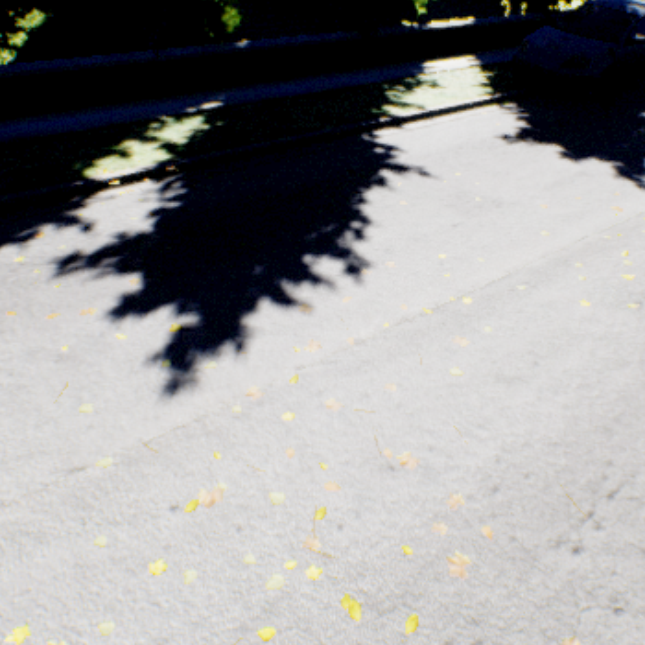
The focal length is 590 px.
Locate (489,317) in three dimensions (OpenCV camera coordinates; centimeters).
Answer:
(151, -5, 520)

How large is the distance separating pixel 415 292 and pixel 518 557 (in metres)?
2.66

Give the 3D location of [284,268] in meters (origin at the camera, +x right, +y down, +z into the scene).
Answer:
(-0.35, -0.57, 5.97)

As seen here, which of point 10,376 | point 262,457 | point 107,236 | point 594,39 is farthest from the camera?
point 594,39

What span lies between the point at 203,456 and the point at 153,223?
138 inches

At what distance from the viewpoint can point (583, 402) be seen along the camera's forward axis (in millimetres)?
4338

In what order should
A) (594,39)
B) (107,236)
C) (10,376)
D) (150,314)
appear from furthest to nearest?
(594,39), (107,236), (150,314), (10,376)

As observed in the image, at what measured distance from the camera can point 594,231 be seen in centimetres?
642

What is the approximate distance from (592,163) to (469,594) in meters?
6.86

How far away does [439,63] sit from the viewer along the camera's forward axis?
42.3 feet

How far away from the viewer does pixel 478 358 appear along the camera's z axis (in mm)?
4776

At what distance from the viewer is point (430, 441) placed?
4132 millimetres

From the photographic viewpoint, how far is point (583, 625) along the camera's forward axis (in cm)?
315

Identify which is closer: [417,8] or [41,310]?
[41,310]

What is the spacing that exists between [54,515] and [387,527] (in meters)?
1.95

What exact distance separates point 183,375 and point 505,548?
2.61 meters

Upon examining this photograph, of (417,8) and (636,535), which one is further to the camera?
(417,8)

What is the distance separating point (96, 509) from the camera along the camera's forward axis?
388 cm

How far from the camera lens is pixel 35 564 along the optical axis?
3.63m

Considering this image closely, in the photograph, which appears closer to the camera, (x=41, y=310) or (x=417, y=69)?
(x=41, y=310)

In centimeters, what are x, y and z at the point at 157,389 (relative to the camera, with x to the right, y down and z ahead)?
(-119, 46, 466)

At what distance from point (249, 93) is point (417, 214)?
559 centimetres

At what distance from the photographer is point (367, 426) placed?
4268 mm
